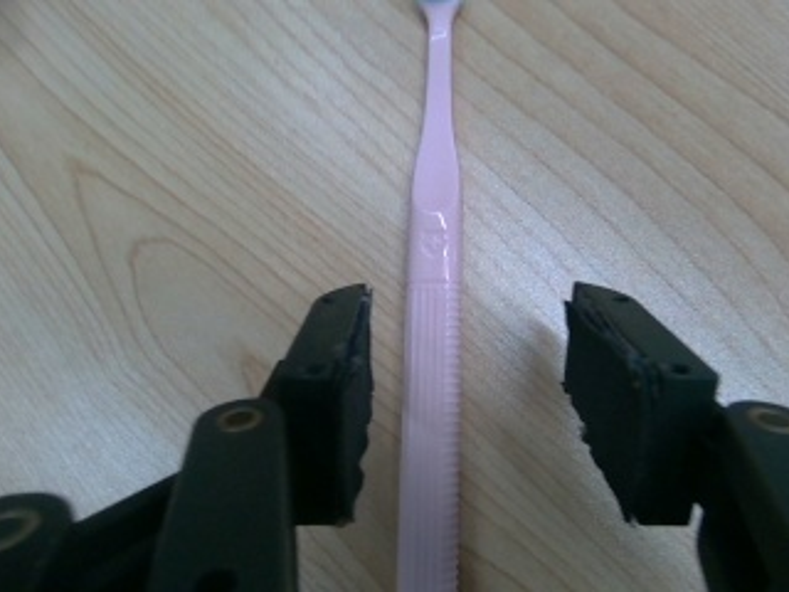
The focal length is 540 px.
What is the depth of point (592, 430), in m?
0.087
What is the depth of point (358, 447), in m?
0.081
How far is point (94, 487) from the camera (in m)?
0.127
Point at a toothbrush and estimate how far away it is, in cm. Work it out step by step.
Location: (430, 499)
Edges: (406, 295), (456, 296)
Size in the image = √((456 − 406)² + (296 − 295)²) = 50 px
Real size ≈ 1.2 cm
Depth = focal length × real size / size in the image = 540 × 1.2 / 50 = 13.0 cm
